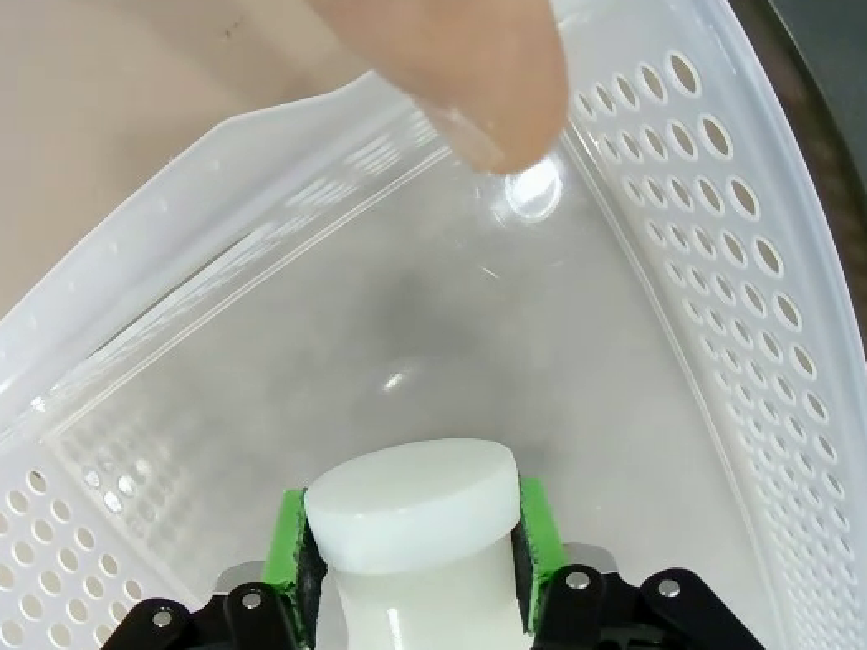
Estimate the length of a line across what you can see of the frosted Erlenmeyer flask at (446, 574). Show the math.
Real size ≈ 4.1 cm
Edges: (337, 587), (513, 567)
Size in pixels = √((513 - 337)² + (587 - 567)²) = 177 px
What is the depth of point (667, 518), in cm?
17.8
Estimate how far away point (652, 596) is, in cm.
9.3
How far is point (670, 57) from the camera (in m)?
0.082
